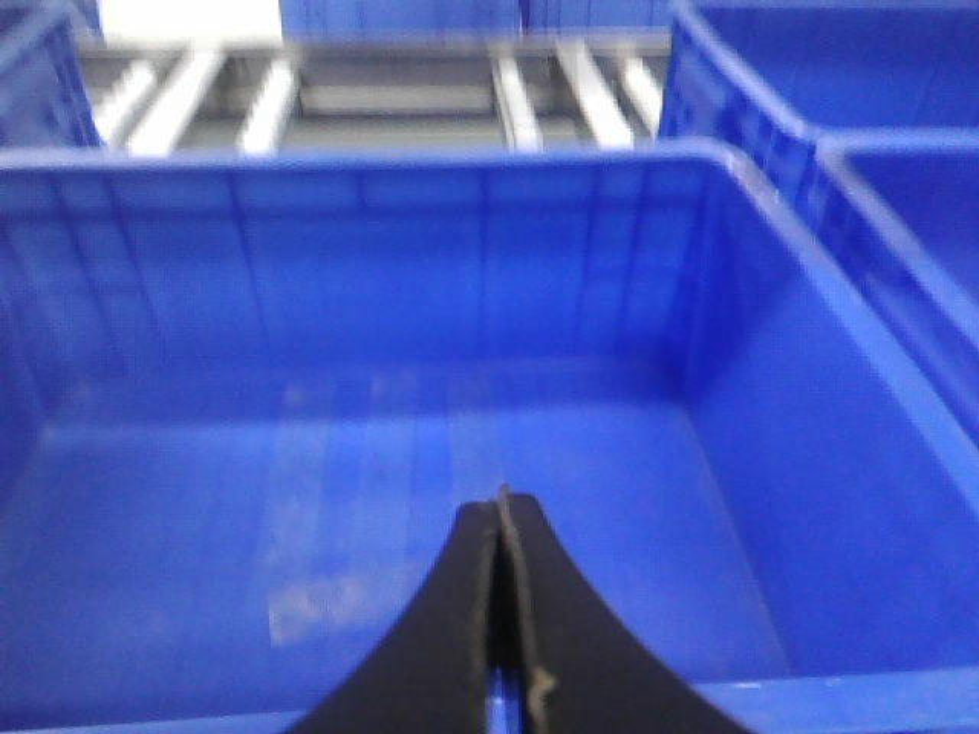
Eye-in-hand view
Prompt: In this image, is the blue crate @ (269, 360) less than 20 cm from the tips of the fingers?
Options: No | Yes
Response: No

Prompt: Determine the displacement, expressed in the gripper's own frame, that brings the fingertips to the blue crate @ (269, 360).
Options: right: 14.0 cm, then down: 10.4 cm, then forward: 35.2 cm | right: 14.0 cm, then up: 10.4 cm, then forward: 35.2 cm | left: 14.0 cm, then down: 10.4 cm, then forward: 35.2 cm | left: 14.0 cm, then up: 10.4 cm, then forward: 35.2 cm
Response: left: 14.0 cm, then down: 10.4 cm, then forward: 35.2 cm

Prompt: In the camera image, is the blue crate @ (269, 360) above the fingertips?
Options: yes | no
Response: yes

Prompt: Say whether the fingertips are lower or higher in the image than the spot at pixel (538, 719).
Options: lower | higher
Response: higher

